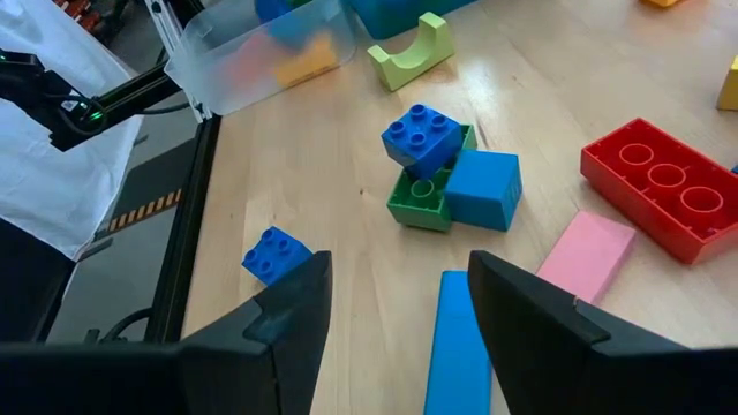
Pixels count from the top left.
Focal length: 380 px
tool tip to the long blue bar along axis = 1.3 inches
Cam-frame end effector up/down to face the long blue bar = Down
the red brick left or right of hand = Right
